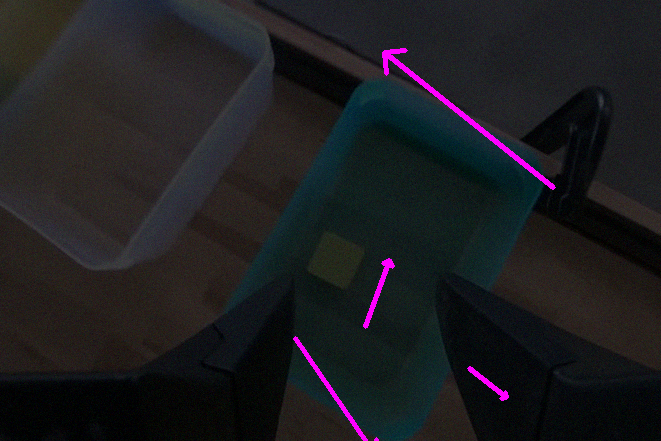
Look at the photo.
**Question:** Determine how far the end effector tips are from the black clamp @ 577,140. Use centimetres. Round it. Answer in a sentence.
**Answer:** The black clamp @ 577,140 sits 25 cm from the gripper's fingertips.

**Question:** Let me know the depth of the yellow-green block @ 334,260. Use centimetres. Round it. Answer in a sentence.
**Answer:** By my estimate, the yellow-green block @ 334,260 is 27 cm from the camera.

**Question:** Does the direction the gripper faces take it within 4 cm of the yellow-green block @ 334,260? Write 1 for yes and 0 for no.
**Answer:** 0

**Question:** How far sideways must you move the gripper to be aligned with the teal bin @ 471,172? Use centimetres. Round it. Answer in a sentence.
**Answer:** The off-center distance of the teal bin @ 471,172 from the gripper centerline is 9 cm right.

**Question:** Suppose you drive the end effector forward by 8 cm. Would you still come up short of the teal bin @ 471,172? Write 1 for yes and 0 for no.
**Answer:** 1

